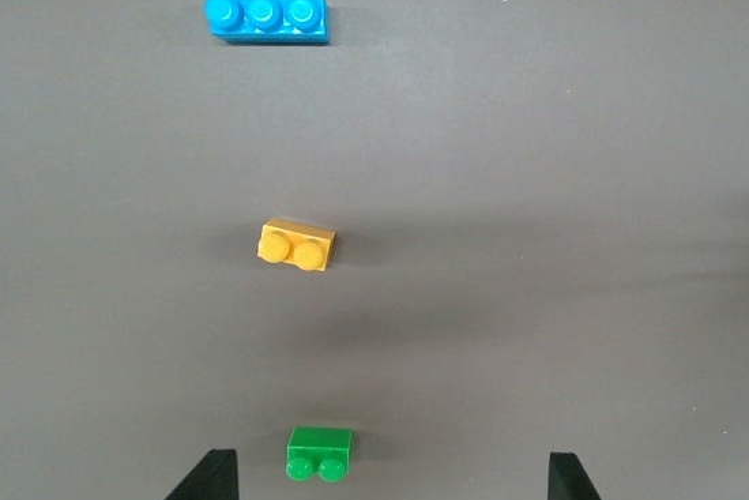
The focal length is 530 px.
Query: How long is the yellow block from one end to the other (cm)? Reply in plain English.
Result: The real-world length of the yellow block comes to approximately 6.3 centimeters.
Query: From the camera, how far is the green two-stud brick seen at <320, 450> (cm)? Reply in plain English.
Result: The green two-stud brick seen at <320, 450> appears at a camera distance of 53.7 centimeters.
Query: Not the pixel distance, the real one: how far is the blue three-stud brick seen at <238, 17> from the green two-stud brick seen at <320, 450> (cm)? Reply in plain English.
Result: The direct distance between the blue three-stud brick seen at <238, 17> and the green two-stud brick seen at <320, 450> works out to 40.9 centimeters.
